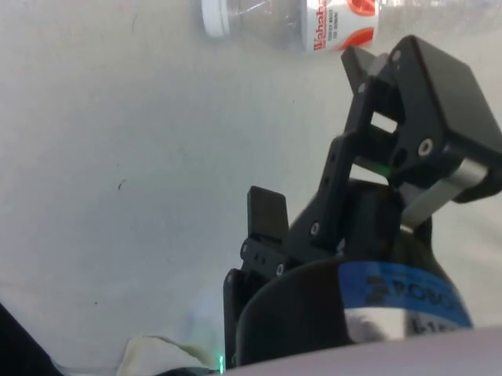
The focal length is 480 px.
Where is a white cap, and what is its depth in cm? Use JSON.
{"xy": [215, 23], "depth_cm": 34.1}
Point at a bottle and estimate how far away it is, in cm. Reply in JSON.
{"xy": [309, 27], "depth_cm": 32.7}
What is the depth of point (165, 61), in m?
0.406
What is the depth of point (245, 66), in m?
0.410
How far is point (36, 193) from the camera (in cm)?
50.2
